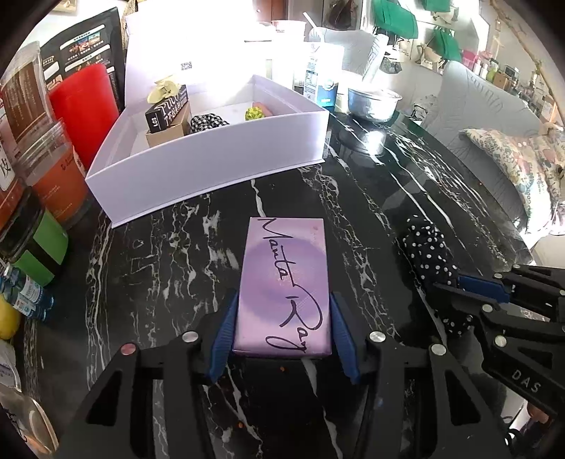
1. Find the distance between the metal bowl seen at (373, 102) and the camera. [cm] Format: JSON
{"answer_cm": 25.8}
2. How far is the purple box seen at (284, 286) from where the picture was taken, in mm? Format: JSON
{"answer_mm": 117}
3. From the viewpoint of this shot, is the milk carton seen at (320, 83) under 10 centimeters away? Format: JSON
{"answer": false}
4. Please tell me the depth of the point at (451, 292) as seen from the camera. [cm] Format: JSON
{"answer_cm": 10.3}
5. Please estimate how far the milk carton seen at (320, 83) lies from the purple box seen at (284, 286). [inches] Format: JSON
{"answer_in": 13.1}
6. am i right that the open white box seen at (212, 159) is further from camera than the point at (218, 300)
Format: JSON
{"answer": true}
